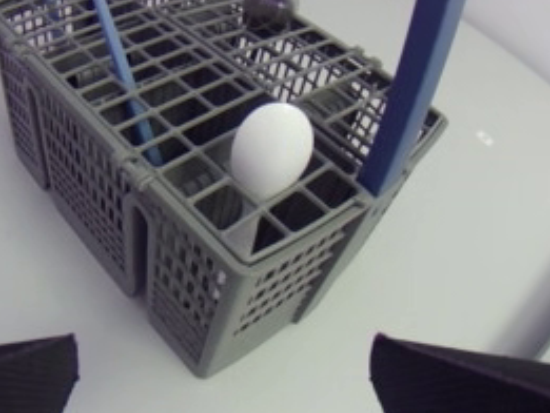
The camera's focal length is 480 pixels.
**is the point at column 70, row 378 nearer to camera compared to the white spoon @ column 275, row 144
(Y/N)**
Y

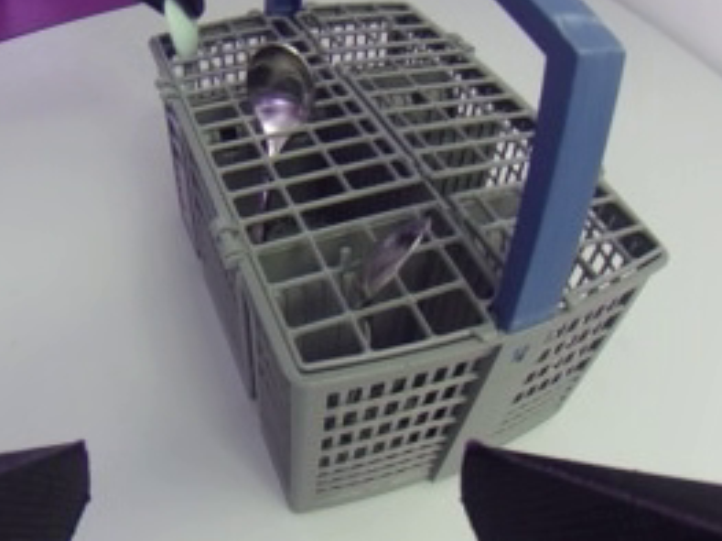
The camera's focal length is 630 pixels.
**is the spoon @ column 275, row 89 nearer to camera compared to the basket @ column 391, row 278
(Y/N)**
N

